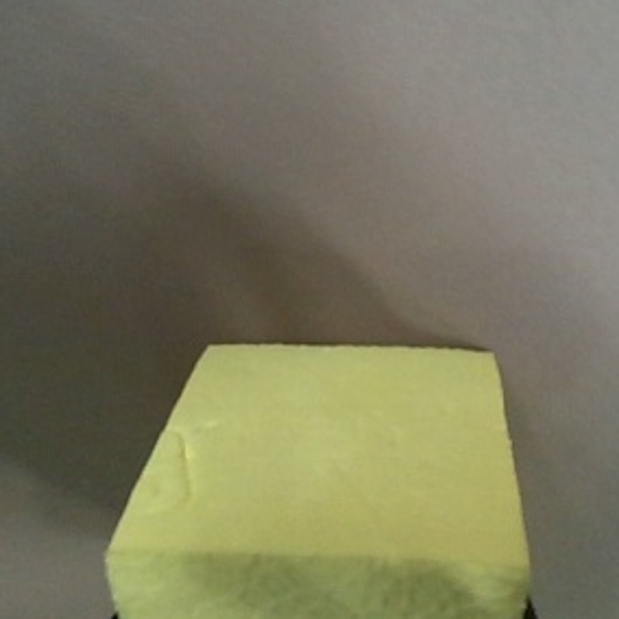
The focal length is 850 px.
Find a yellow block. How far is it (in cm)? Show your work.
Location: (317, 561)
Endpoints: (112, 585), (528, 585)
Size in pixels = 528 - 112 = 416 px
Real size ≈ 5.8 cm
Depth = focal length * real size / size in pixels = 850 * 5.8 / 416 = 11.9 cm
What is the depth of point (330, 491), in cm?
12.7
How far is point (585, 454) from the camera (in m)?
0.171
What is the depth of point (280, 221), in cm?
15.5
